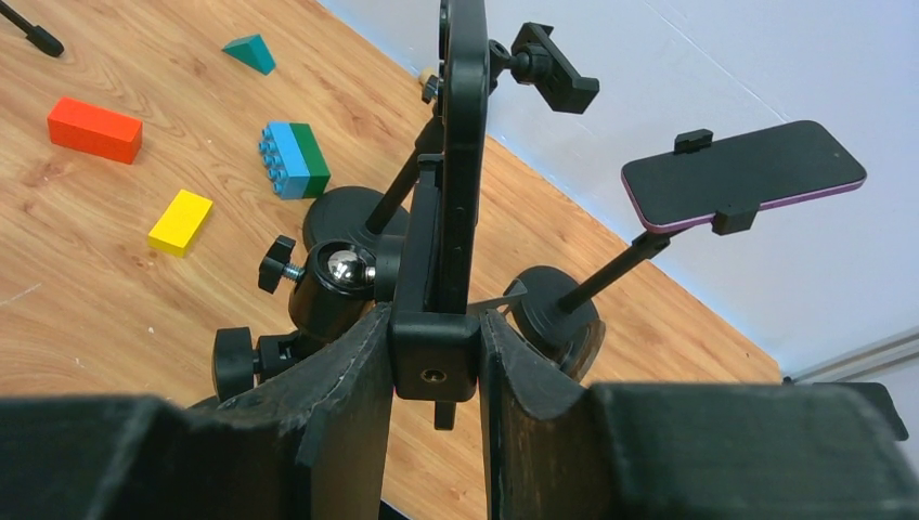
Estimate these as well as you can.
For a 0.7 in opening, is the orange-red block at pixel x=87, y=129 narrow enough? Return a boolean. false
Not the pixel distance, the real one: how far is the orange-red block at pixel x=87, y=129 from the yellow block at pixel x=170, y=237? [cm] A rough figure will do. About 10 cm apart.
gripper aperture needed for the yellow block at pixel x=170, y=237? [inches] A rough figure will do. About 1 in.
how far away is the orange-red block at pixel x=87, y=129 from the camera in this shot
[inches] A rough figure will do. Looks like 13 in.
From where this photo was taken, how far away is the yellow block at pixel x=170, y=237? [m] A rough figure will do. Close to 0.33 m.
